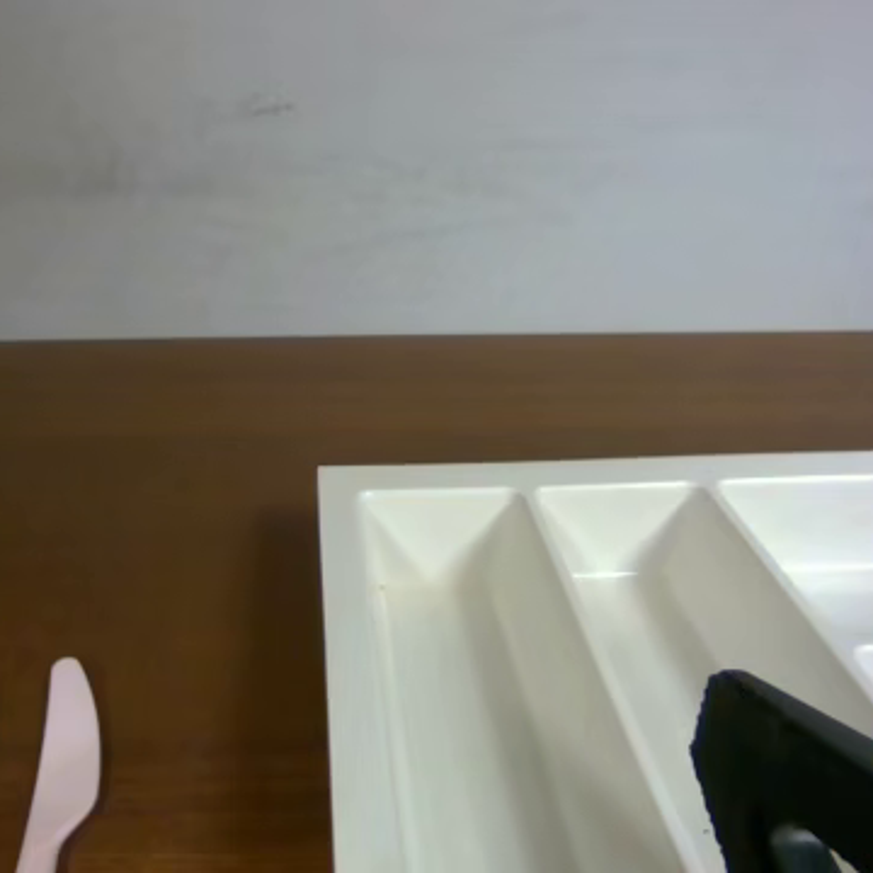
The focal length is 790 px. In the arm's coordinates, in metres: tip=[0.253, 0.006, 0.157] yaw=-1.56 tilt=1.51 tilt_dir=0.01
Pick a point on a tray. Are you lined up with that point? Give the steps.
Tray: pixel (546, 590)
Going straight down, the gripper lands: below the picture
Offset right in the picture ≈ 0.085 m
Offset up in the picture ≈ 0.178 m
Picture right, in the arm's axes = (cos(yaw), sin(yaw)) = (cos(-1.56), sin(-1.56)) = (0.011, -1.000)
Picture up, in the arm's axes = (-sin(yaw), cos(yaw)) = (1.000, 0.011)
Move = offset right × picture right + offset up × picture up = 0.085 × (0.011, -1.000) + 0.178 × (1.000, 0.011) = (0.179, -0.083) m
Target = tip + move = (0.253, 0.006) + (0.179, -0.083) = (0.432, -0.077) m
Distance to move = √(0.179² + (-0.083)²) = 0.197 m
Lined up (within 0.02 m)? 0.197 ≥ 0.02, so no
